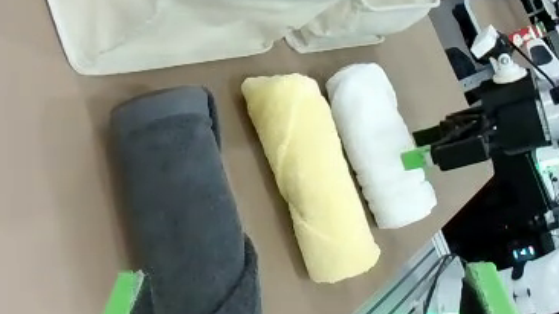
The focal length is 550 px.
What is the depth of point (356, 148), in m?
0.670
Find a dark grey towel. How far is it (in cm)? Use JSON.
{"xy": [197, 256], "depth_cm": 38.3}
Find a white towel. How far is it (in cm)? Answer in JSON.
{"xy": [373, 131], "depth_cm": 66.4}
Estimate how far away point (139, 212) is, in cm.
39.5
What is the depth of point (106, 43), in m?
0.419
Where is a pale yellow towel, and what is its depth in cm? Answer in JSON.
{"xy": [289, 108], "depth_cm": 54.7}
